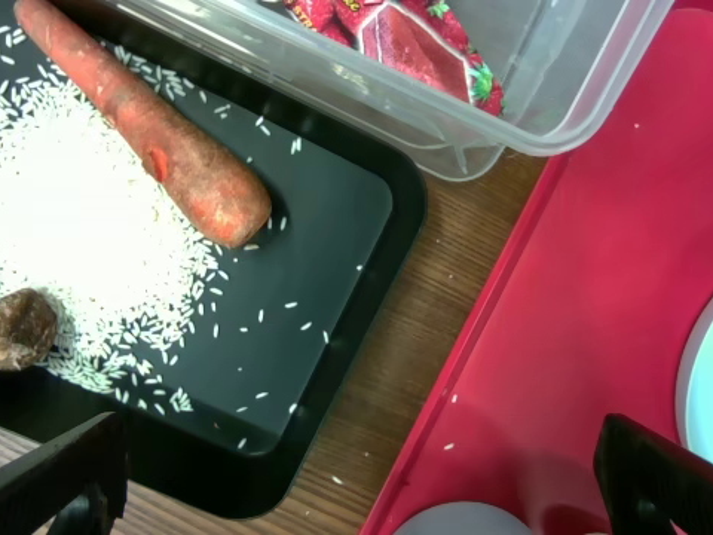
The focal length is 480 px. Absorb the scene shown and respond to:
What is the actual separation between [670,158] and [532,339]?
0.119m

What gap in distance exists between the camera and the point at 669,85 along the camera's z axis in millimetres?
242

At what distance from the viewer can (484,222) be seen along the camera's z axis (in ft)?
0.822

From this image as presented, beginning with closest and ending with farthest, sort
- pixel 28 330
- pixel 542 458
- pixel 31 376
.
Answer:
pixel 28 330 < pixel 31 376 < pixel 542 458

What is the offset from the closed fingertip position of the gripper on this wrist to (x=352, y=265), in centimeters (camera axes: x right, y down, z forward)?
(-0.3, -3.5, 15.4)

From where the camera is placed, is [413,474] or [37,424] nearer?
[37,424]

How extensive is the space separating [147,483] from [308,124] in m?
0.183

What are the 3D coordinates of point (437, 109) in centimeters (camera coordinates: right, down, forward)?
(2.5, -4.8, 14.6)

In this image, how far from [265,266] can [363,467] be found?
0.123 m

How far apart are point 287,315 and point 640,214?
194 mm

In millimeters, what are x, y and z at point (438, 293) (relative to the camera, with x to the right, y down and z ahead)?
(44, 14, 255)

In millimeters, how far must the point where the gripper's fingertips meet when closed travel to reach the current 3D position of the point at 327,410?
141

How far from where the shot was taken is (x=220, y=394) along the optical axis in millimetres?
254

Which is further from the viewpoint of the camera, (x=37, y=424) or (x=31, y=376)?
(x=31, y=376)

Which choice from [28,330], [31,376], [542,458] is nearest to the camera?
[28,330]

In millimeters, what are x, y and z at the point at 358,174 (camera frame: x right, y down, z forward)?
(1, -47, 243)

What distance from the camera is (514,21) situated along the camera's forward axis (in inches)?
9.23

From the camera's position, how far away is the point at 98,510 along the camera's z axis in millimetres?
85

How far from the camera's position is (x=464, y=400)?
0.261m

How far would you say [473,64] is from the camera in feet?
0.676

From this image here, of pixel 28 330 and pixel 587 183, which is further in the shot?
pixel 587 183

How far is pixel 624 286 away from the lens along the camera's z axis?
0.256 m

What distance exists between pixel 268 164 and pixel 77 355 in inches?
5.46

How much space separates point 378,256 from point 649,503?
0.178 meters

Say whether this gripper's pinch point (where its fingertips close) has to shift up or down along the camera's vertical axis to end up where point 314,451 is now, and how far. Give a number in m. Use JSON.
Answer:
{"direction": "down", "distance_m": 0.066}

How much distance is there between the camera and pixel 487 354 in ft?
0.846

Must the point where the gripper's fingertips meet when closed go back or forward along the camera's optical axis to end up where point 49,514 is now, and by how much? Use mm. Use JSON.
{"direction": "back", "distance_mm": 22}
